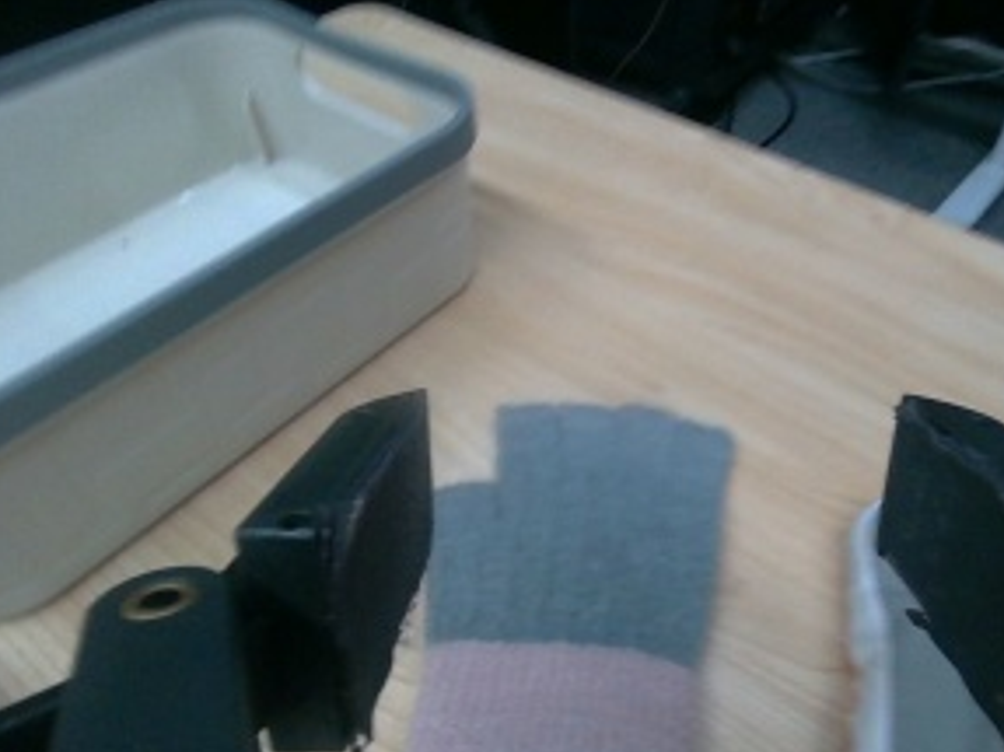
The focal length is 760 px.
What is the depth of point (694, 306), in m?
0.35
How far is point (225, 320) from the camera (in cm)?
25.0
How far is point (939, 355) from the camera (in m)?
0.33
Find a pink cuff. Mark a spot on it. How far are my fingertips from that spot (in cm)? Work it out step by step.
Where the fingertips would meet: pixel (642, 470), depth ≈ 11.2 cm
Pink cuff: pixel (554, 736), depth ≈ 21.5 cm
Forward = object depth − fingertip depth = 21.5 − 11.2 = 10.3 cm
Right of the fingertips ≈ -1.7 cm
Down from the fingertips ≈ 8.3 cm
Straight-line distance = √(forward² + right² + down²) = √(10.3² + (-1.7)² + 8.3²) = 13.3 cm
